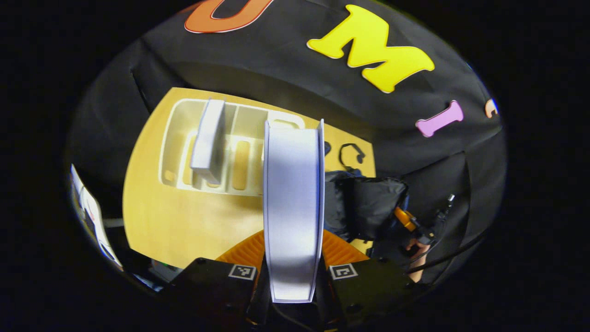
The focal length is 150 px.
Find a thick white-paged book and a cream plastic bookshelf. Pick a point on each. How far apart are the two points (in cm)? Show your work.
Thick white-paged book: at (292, 207), depth ~ 9.3 cm
Cream plastic bookshelf: at (184, 134), depth ~ 34.8 cm
Gap in the image plane ~ 37.2 cm
Depth gap = 34.8 - 9.3 = 25.5 cm
Straight-line distance = sqrt(gap in the image plane**2 + depth gap**2) = sqrt(37.2**2 + 25.5**2) = 45.1 cm
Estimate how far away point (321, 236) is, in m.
0.091
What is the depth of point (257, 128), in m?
0.391
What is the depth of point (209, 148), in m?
0.202
